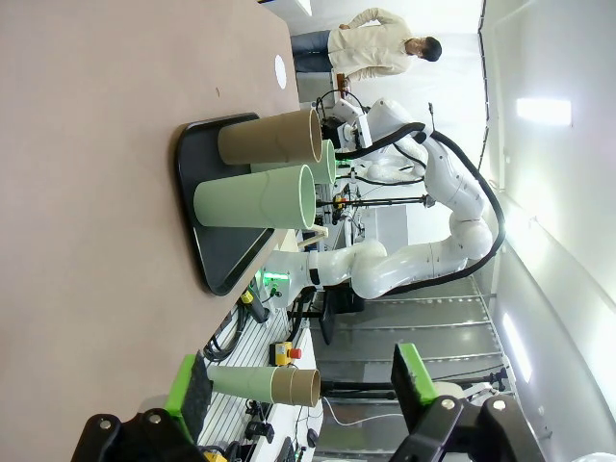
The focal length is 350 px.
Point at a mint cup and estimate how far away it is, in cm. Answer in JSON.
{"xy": [276, 197], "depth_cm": 41.6}
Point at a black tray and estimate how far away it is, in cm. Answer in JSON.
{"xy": [225, 250], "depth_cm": 59.6}
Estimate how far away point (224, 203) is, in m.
0.444
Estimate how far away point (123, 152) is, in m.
0.336
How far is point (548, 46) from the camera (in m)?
1.880
